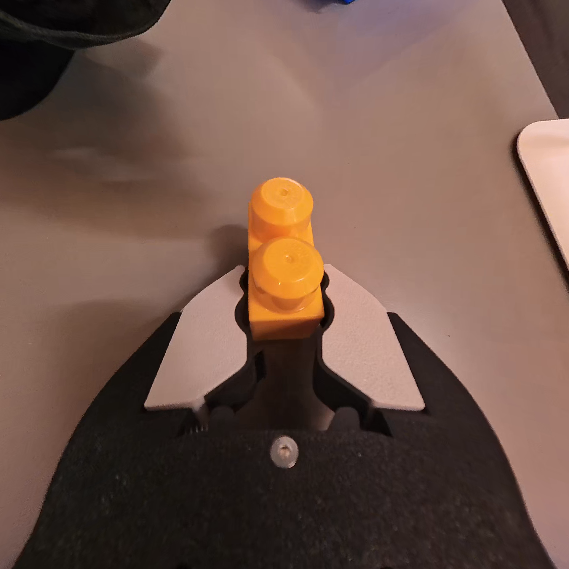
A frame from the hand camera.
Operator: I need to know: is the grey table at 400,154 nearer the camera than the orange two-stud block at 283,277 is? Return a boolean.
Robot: False
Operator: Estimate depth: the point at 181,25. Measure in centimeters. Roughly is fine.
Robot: 19cm
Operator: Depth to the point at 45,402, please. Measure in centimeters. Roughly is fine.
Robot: 13cm
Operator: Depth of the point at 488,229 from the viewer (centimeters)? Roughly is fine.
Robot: 17cm
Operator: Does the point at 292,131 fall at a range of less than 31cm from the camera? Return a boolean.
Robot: True
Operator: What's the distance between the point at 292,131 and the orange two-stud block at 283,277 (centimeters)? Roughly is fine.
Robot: 15cm
